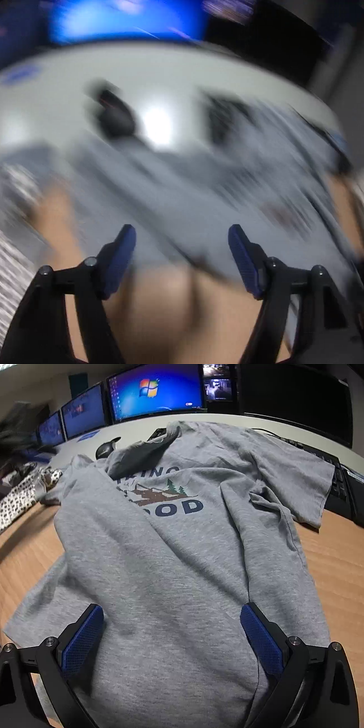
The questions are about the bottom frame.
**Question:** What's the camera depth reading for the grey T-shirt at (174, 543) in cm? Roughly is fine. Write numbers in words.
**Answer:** sixteen centimetres

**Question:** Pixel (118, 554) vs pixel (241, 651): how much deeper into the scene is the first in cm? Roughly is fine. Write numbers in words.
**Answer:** five centimetres

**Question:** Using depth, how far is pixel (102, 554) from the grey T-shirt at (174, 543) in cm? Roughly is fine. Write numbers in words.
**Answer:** six centimetres

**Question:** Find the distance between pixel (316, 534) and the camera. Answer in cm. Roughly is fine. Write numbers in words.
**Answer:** sixteen centimetres

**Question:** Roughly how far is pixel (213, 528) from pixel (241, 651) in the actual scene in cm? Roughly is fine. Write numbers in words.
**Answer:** twelve centimetres

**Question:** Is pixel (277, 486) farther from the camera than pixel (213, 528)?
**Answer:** yes

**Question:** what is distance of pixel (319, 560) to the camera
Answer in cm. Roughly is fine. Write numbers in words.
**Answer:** fourteen centimetres

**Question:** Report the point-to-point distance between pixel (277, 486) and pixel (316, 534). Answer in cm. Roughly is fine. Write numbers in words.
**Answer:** nine centimetres

